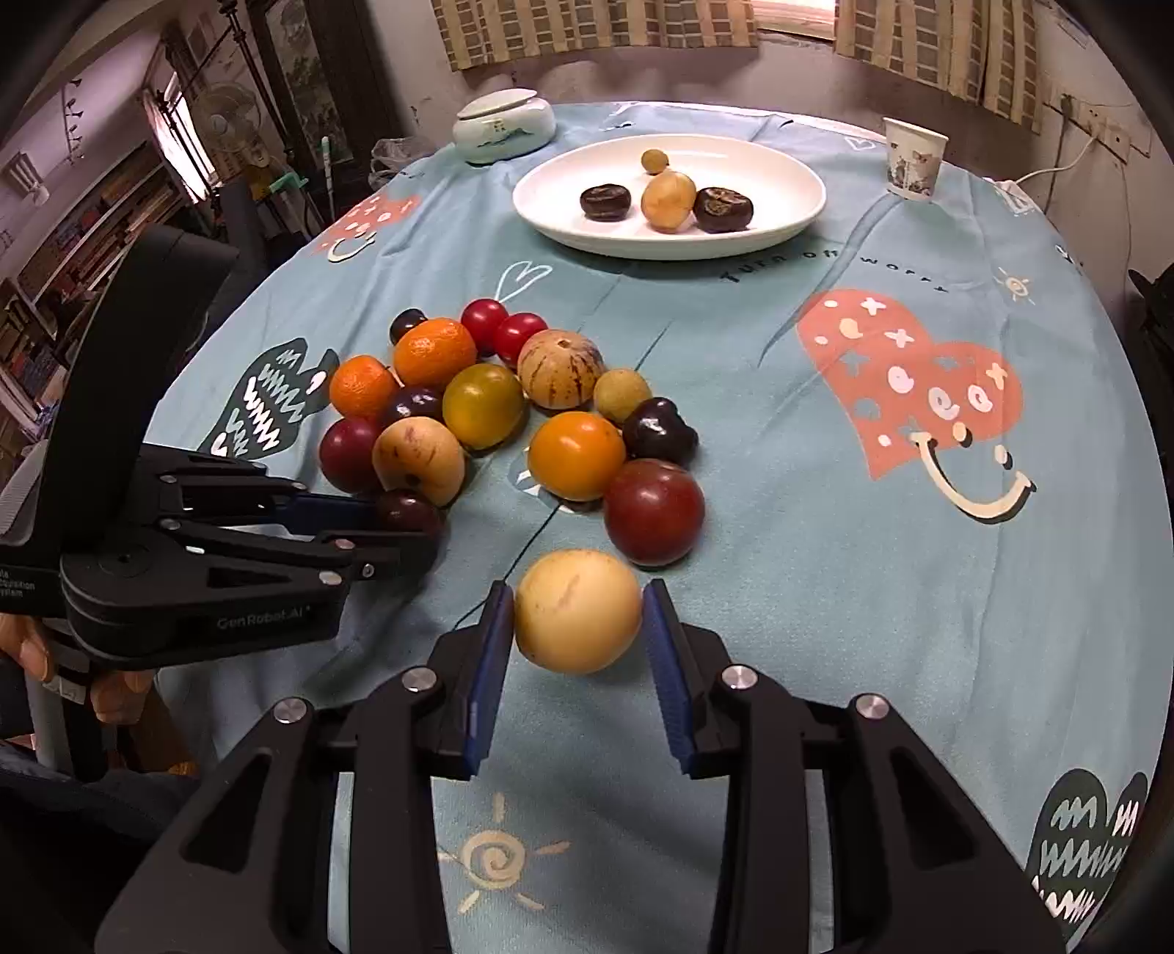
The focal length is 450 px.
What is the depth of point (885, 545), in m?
0.16
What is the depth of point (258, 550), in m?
0.10
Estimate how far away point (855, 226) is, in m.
0.28
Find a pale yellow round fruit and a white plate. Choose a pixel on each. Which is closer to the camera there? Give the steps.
Pale yellow round fruit: pixel (577, 607), depth ≈ 11.5 cm
White plate: pixel (784, 190), depth ≈ 29.7 cm
Compare the depths: 11.5 < 29.7
Answer: pale yellow round fruit
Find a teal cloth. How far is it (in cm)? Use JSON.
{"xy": [593, 809], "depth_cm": 12.7}
